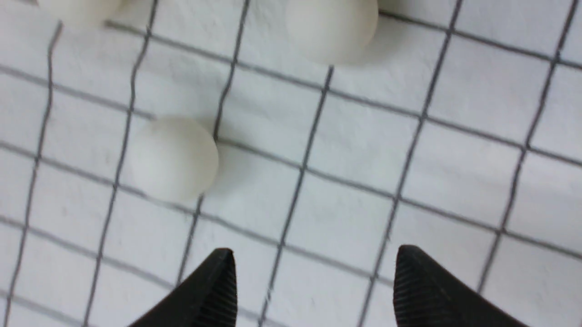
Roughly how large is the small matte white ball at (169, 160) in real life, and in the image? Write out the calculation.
Physical span ≈ 4.8 cm
Opposite edges: (132, 171), (216, 148)
Apparent span = sqrt((216 - 132)^2 + (171 - 148)^2) = 87 px
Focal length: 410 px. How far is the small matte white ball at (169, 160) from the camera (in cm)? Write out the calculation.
Distance from the camera = focal length * physical span / apparent span = 410 * 4.8 / 87 = 22.6 cm
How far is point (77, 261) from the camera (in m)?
0.233
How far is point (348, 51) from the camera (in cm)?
19.6
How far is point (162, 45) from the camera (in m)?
0.211
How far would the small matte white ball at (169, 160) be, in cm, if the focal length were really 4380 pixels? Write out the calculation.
Distance from the camera = focal length * physical span / apparent span = 4380 * 4.8 / 87 = 241.7 cm
